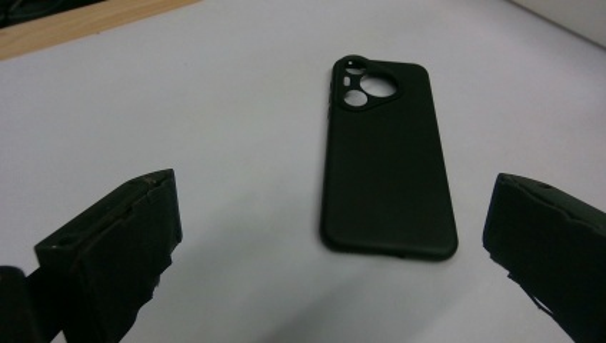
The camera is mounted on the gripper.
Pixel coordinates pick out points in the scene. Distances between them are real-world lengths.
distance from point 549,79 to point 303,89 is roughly 8.2 in
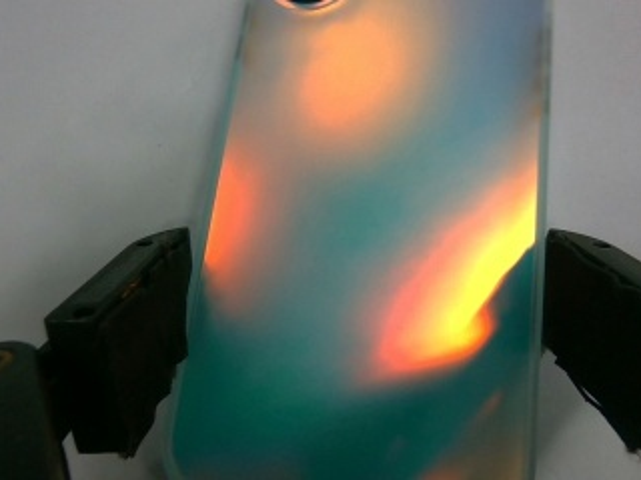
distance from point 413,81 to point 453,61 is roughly 0.4 in
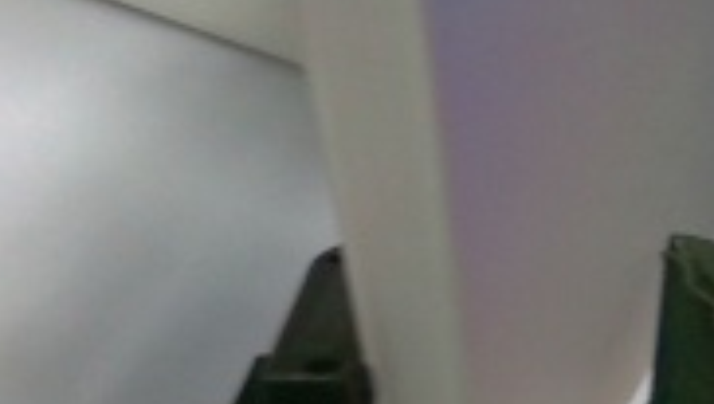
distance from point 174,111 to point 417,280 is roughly 8.7 in
